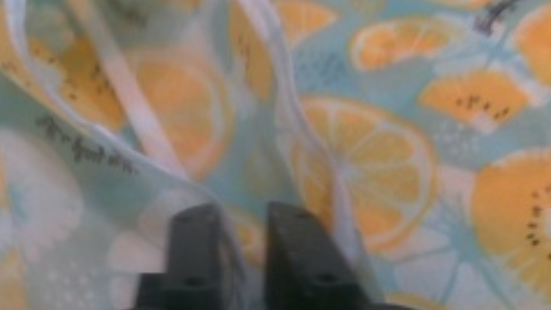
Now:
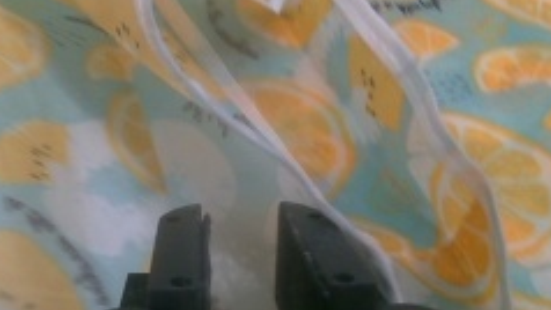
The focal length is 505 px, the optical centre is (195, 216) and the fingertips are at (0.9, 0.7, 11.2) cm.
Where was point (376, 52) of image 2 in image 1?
[256, 31]
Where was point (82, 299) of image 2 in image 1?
out of view
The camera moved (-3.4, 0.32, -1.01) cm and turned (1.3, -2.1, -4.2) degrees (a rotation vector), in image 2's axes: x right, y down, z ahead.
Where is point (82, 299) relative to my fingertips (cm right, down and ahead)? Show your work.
Match in image 1: out of view, so can't triangulate
Depth ≈ 10.7 cm
Right of the camera = (x − centre x) × depth ÷ focal length = (82 − 195) × 10.7 ÷ 505 = -2.4 cm
Down from the camera = (y − centre y) × depth ÷ focal length = (299 − 216) × 10.7 ÷ 505 = 1.8 cm
From the fingertips = (right, down, depth) − fingertips = (-2.4, 1.8, 10.7) − (0.9, 0.7, 11.2) = (-3.3, 1.1, -0.5) cm
Would the fingertips close on that exact spot? maybe
